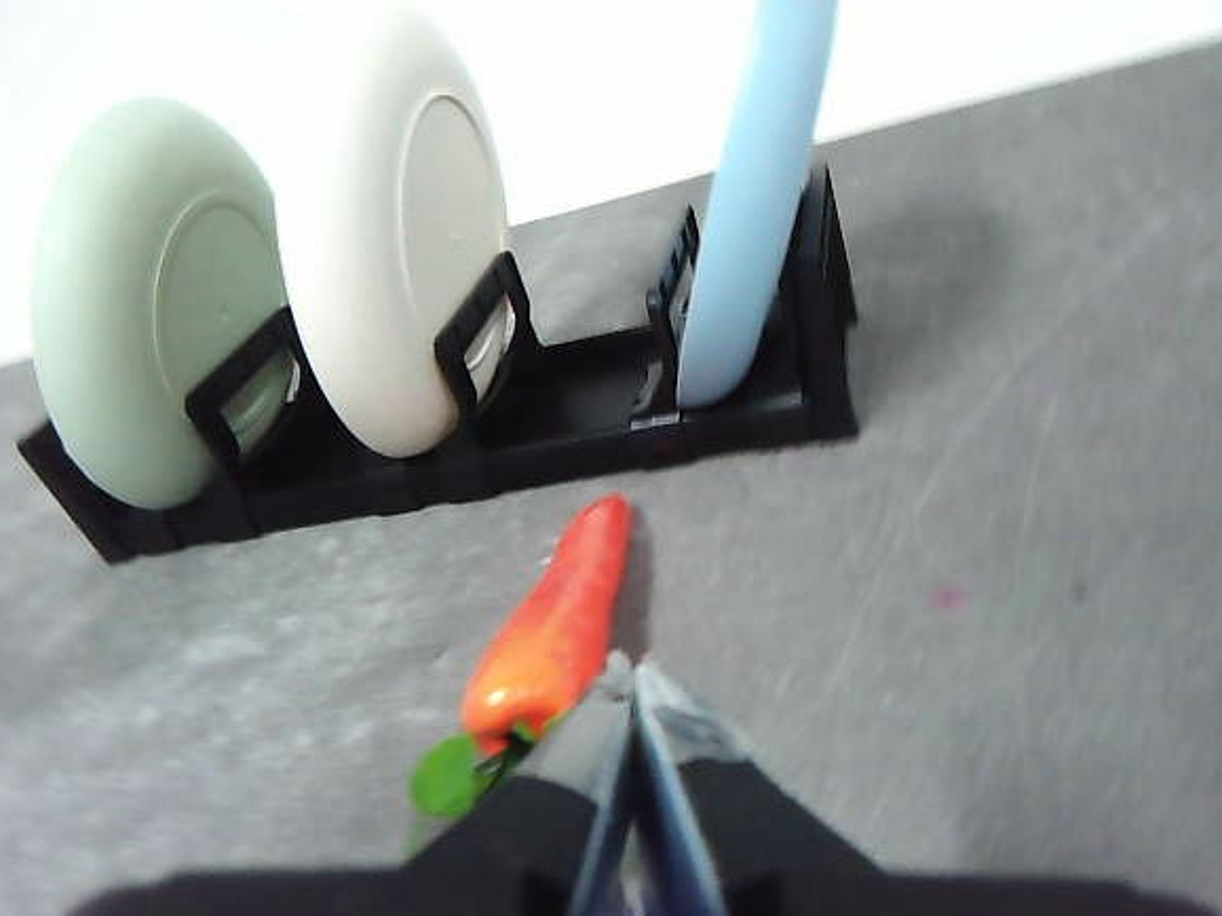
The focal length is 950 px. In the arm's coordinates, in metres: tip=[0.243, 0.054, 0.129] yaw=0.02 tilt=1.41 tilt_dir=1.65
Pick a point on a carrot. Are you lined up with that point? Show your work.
Carrot: pixel (551, 625)
Where the gripper would land if it went straight down: below the image
Offset right in the image ≈ -0.055 m
Offset up in the image ≈ 0.137 m
Image right, in the arm's axes = (cos(yaw), sin(yaw)) = (cos(0.02), sin(0.02)) = (1.000, 0.020)
Image up, in the arm's axes = (-sin(yaw), cos(yaw)) = (-0.020, 1.000)
Move = offset right * image right + offset up * image up = -0.055 * (1.000, 0.020) + 0.137 * (-0.020, 1.000) = (-0.058, 0.136) m
New position = tip + move = (0.243, 0.054) + (-0.058, 0.136) = (0.185, 0.190) m
Distance to move = sqrt((-0.058)^2 + 0.136^2) = 0.148 m
Lined up (within 0.02 m)? 0.148 >= 0.02, so no
